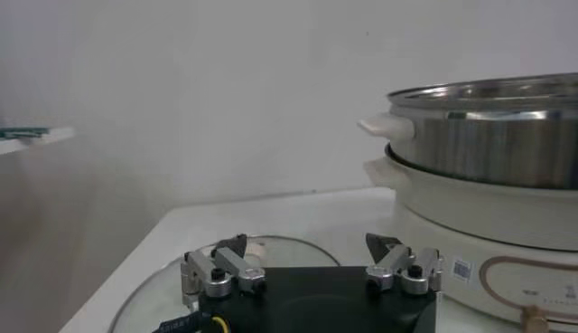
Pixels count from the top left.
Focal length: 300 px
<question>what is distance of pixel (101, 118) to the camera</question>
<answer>0.62 m</answer>
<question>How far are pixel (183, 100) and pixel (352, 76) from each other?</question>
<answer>0.35 m</answer>
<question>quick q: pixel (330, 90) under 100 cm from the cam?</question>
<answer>yes</answer>
